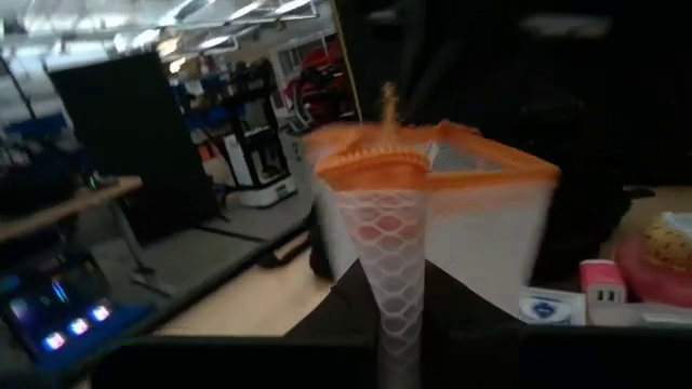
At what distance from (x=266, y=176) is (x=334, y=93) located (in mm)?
1128

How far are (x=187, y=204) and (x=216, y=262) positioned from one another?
3.356 ft

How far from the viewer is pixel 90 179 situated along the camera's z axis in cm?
236.4

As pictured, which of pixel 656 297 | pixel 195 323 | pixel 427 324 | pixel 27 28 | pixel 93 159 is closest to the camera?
pixel 427 324

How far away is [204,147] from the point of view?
372.6 cm

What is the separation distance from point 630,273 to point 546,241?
0.08m

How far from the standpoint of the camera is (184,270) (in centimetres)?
260.1

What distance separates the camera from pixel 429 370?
2.61 inches

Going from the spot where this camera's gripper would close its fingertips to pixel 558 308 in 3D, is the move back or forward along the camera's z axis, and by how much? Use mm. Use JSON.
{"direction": "forward", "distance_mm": 218}

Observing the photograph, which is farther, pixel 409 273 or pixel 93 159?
pixel 93 159

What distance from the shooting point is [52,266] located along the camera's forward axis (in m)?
1.99

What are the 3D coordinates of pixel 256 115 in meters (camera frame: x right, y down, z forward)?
(-0.939, -0.848, 3.583)

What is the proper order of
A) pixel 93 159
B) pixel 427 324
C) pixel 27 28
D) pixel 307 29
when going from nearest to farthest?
pixel 427 324
pixel 93 159
pixel 27 28
pixel 307 29

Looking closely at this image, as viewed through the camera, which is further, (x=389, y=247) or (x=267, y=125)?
(x=267, y=125)

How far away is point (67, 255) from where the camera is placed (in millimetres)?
2081

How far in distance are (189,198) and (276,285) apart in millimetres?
3200

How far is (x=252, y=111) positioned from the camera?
3.56 meters

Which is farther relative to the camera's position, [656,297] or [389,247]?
[656,297]

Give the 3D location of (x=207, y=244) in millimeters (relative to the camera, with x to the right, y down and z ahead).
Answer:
(-1206, 400, 2977)

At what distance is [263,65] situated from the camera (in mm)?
3434

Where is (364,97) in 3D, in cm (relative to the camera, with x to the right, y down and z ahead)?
(7.9, -48.4, 169.2)

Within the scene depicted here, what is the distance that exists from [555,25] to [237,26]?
16.358ft

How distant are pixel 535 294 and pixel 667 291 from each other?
10.8cm

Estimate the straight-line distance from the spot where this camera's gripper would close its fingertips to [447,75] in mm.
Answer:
155

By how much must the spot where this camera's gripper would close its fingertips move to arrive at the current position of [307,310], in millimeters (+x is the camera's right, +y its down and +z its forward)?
(-63, 126, 340)

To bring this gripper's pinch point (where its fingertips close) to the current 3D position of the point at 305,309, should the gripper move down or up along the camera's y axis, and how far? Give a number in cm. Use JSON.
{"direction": "down", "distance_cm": 12.5}

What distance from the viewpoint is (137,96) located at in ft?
10.07
